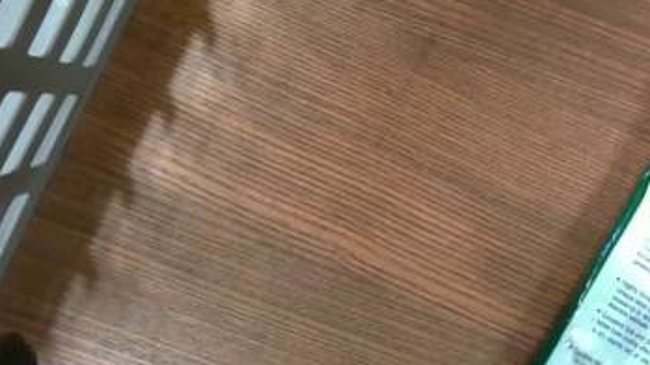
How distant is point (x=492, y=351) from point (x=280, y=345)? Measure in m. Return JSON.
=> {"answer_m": 0.089}
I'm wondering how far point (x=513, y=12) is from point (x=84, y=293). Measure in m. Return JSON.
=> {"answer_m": 0.213}
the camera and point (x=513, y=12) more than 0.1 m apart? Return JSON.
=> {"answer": true}
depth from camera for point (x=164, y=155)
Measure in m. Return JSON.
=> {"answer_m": 0.253}
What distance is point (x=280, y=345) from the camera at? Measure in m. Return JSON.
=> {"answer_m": 0.257}
